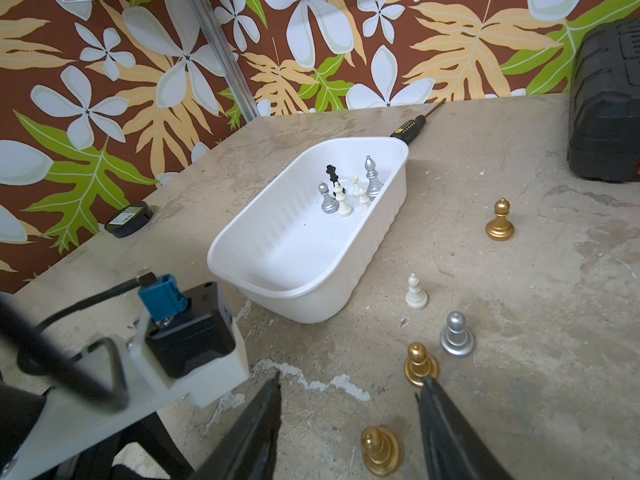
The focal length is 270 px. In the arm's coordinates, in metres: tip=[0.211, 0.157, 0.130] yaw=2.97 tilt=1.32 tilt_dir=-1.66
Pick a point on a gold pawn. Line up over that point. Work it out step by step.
Gold pawn: at (379, 450)
Spot straight below the gripper: (401, 470)
Error right in the image: about -0.012 m
Error up in the image: about 0.008 m
Image right, in the arm's axes = (cos(yaw), sin(yaw)) = (cos(2.97), sin(2.97)) = (-0.985, 0.171)
Image up, in the arm's axes = (-sin(yaw), cos(yaw)) = (-0.171, -0.985)
Move = error right * image right + error up * image up = -0.012 * (-0.985, 0.171) + 0.008 * (-0.171, -0.985) = (0.010, -0.010) m
Target = tip + move = (0.211, 0.157) + (0.010, -0.010) = (0.221, 0.147) m
Length of the move = sqrt(0.010^2 + (-0.010)^2) = 0.014 m
Lined up to begin with (within 0.02 m)? 0.014 < 0.02, so yes
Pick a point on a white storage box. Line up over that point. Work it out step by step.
White storage box: at (290, 258)
Spot straight below the gripper: (401, 470)
Error right in the image: about -0.112 m
Error up in the image: about 0.202 m
Image right, in the arm's axes = (cos(yaw), sin(yaw)) = (cos(2.97), sin(2.97)) = (-0.985, 0.171)
Image up, in the arm's axes = (-sin(yaw), cos(yaw)) = (-0.171, -0.985)
Move = error right * image right + error up * image up = -0.112 * (-0.985, 0.171) + 0.202 * (-0.171, -0.985) = (0.076, -0.218) m
Target = tip + move = (0.211, 0.157) + (0.076, -0.218) = (0.287, -0.061) m
Length of the move = sqrt(0.076^2 + (-0.218)^2) = 0.231 m
Lined up to begin with (within 0.02 m)? 0.231 >= 0.02, so no
